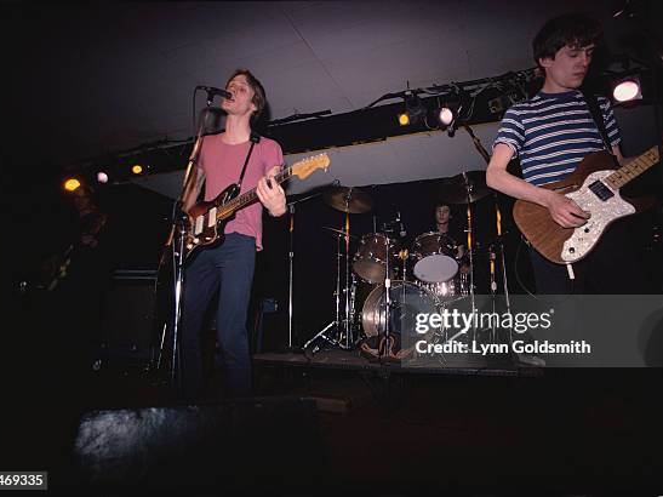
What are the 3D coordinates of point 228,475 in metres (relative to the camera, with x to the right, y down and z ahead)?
(-0.35, 0.78, 1.24)

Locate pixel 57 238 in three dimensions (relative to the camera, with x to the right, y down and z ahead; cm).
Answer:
(-423, -16, 565)

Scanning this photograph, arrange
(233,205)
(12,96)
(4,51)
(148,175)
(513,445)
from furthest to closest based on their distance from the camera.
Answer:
(148,175) > (12,96) > (4,51) > (233,205) > (513,445)

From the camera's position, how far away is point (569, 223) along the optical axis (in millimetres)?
1960

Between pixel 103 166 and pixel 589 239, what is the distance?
762cm

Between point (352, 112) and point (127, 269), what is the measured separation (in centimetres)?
476

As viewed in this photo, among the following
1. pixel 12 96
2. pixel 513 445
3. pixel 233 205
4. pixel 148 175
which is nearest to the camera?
pixel 513 445

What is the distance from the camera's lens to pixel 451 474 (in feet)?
5.43

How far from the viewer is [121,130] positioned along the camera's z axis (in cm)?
611

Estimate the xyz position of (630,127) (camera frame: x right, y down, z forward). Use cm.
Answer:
(474, -191, 570)

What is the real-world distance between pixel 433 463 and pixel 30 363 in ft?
16.2

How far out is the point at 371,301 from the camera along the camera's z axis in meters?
5.65

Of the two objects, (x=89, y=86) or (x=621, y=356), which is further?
(x=89, y=86)

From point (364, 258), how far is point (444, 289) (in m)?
1.31

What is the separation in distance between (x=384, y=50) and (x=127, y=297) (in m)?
5.40

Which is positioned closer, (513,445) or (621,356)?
(513,445)

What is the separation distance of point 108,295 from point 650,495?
6.79 meters

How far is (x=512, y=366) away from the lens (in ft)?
10.2

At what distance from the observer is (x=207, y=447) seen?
1281mm

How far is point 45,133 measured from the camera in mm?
6305

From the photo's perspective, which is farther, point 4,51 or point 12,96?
point 12,96

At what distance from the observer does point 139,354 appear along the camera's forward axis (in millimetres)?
5745

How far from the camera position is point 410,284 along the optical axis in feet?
16.9
